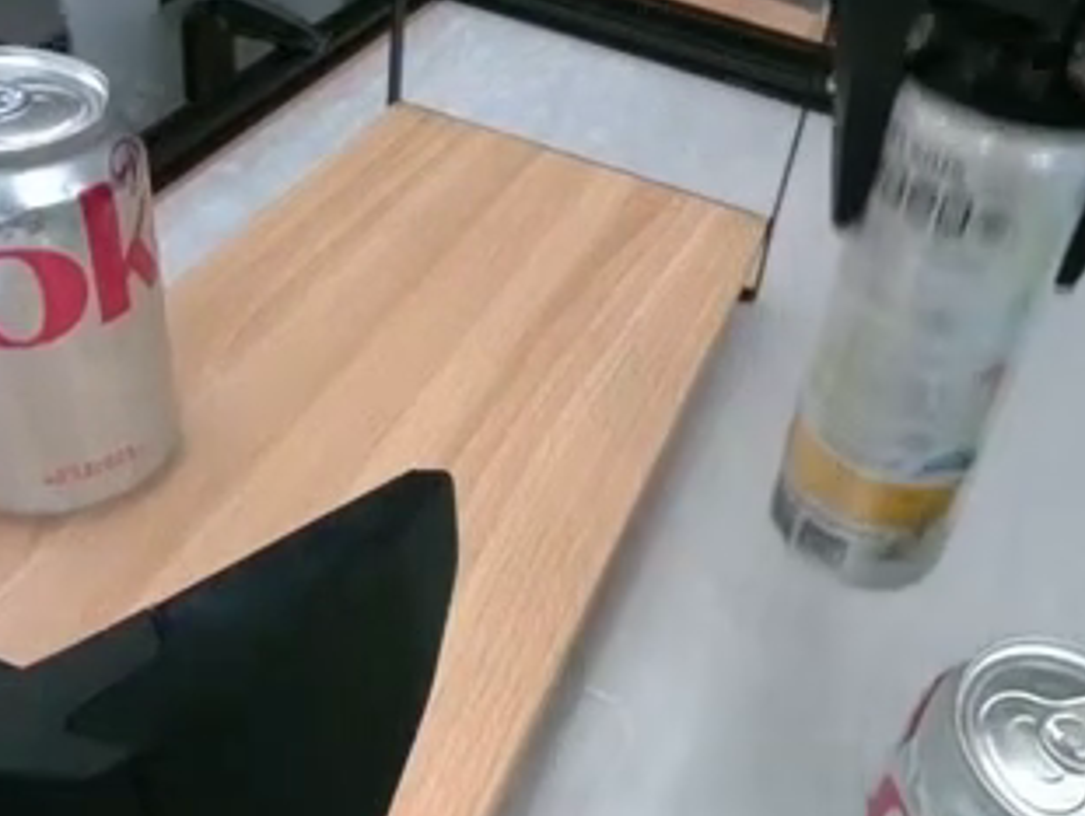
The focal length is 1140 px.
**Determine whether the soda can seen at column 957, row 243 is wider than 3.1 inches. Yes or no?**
no

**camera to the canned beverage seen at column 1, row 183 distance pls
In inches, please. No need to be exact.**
approximately 11 inches

